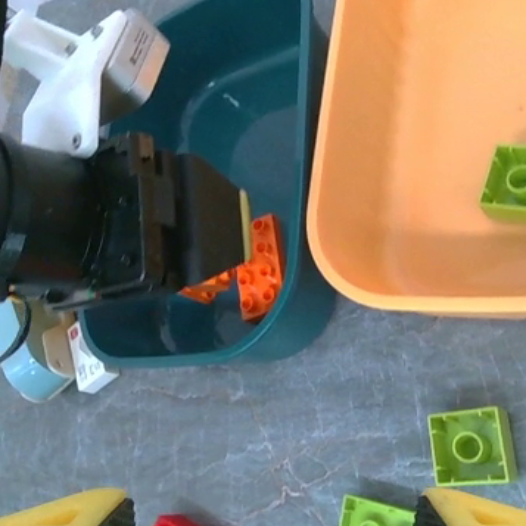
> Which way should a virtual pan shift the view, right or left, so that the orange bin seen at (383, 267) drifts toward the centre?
right
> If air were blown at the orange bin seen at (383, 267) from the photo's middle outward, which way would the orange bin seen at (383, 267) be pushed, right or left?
right
